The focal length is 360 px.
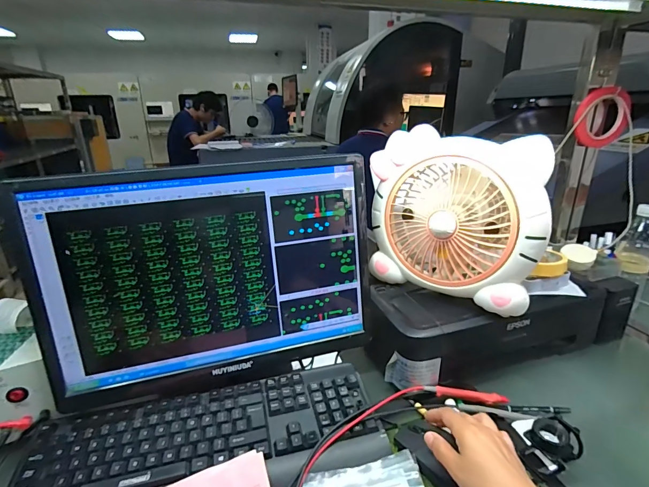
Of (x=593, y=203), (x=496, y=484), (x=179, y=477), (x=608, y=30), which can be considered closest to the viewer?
(x=496, y=484)

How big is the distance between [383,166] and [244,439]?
44.3 centimetres

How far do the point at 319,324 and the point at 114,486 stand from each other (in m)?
0.305

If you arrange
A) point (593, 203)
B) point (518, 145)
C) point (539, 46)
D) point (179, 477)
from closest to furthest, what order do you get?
point (179, 477) < point (518, 145) < point (593, 203) < point (539, 46)

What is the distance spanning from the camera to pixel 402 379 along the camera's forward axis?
543mm

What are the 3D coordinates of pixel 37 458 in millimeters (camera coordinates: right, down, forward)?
(-335, 251, 421)

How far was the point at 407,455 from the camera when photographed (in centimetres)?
43.5

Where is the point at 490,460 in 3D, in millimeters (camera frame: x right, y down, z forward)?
(166, 217, 360)

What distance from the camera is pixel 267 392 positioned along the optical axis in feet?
1.682

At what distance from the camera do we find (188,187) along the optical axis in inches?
17.91

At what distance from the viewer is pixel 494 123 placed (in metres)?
2.233

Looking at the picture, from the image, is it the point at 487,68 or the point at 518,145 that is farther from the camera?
the point at 487,68

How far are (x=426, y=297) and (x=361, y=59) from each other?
7.205ft

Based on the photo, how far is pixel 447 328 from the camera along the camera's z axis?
20.58 inches

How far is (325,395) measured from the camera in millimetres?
508

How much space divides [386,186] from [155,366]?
432mm

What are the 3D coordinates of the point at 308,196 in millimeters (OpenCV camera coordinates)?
(-22, -67, 507)

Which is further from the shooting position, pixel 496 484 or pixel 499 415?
pixel 499 415

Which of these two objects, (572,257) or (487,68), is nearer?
(572,257)

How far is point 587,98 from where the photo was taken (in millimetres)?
709

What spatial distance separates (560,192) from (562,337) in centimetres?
35.7

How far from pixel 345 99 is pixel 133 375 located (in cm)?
223.1

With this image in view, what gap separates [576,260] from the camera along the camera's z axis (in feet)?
2.203
